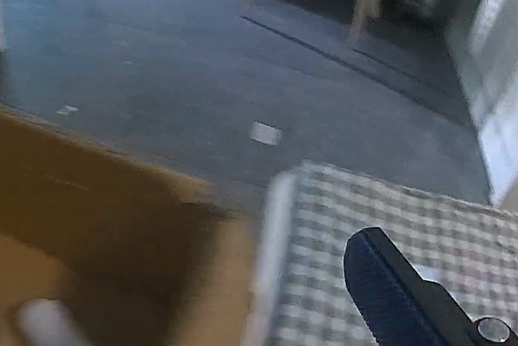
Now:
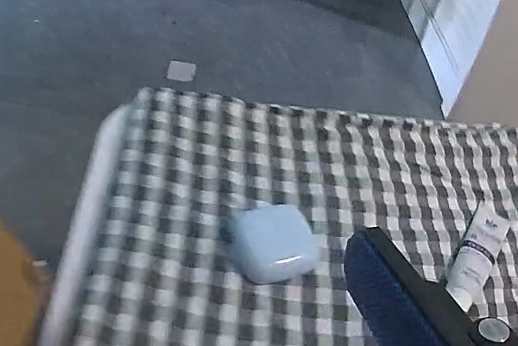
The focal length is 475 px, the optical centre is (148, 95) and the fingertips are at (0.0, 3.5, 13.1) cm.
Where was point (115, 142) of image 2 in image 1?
[289, 202]
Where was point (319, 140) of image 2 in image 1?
[436, 218]
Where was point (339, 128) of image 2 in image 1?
[450, 210]
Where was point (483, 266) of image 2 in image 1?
out of view
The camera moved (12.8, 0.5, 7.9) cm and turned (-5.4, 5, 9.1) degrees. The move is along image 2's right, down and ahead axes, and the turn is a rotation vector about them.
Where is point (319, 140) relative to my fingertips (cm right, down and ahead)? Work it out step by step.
In image 1: (436, 218)
Lens distortion: too large to triangulate
Depth by eye: about 34.0 cm
Right of the camera: about 12.9 cm
Down from the camera: about 3.4 cm
From the fingertips = (right, down, depth) - fingertips = (12.9, 3.4, 34.0) - (0.0, 3.5, 13.1) = (12.9, -0.1, 20.9) cm
Would closing now pinch that exact spot? no
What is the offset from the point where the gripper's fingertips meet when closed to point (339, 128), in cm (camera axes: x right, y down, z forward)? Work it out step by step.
In image 1: (450, 210)
Lens distortion: too large to triangulate
Depth by eye: about 34.4 cm
Right of the camera: about 14.7 cm
Down from the camera: about 2.5 cm
From the fingertips = (right, down, depth) - fingertips = (14.7, 2.5, 34.4) - (0.0, 3.5, 13.1) = (14.7, -1.0, 21.3) cm
Would closing now pinch that exact spot? no
